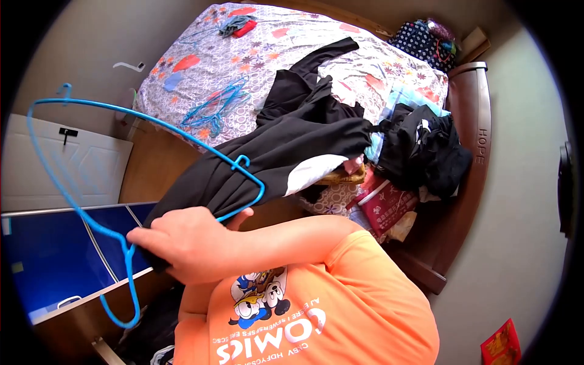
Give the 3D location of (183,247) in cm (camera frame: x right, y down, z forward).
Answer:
(-9.6, 5.4, 15.0)

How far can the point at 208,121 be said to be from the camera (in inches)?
35.24

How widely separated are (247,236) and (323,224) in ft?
0.39

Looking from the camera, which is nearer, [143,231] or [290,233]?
[143,231]

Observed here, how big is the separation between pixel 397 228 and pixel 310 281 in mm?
720

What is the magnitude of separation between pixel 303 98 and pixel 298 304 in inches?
32.12

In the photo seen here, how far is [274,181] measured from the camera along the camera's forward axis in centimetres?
35.2

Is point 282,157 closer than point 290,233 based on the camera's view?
No

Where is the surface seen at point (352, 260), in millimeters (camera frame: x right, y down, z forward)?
(93, 101, 245)

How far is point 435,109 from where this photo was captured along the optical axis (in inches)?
25.93

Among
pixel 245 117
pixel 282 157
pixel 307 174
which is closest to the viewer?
pixel 282 157

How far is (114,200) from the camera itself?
1.44 metres

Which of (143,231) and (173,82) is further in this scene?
(173,82)

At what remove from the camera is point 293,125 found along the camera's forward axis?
438 millimetres

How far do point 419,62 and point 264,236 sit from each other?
130.7 centimetres

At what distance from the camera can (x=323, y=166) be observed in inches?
19.28

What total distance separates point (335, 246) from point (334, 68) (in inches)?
36.83

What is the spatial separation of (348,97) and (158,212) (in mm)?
879

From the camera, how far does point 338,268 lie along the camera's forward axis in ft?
0.84

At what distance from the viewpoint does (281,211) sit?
1502 mm

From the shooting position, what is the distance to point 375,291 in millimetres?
188

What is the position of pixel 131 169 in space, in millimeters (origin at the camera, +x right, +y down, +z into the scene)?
(-1494, -203, 1334)

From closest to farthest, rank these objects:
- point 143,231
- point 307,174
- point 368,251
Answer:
point 143,231 < point 368,251 < point 307,174
